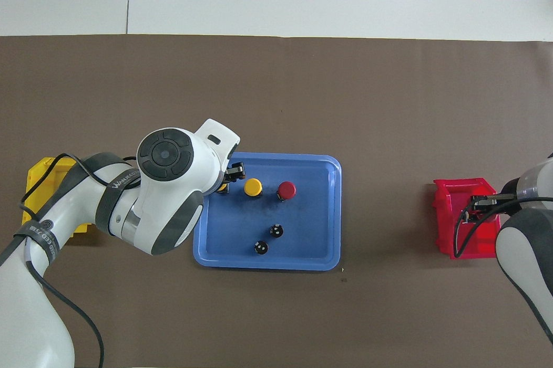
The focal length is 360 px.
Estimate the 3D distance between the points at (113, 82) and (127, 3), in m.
0.214
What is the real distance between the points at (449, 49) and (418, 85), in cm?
12.2
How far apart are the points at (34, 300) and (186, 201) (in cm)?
19.7
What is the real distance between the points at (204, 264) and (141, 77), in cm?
48.2
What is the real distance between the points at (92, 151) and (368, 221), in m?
0.682
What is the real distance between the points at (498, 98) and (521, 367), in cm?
62.8
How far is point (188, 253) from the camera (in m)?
0.837
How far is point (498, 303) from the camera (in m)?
0.830
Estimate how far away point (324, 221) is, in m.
0.847
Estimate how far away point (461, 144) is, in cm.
87.6
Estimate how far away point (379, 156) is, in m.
0.870
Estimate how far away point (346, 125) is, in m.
0.878
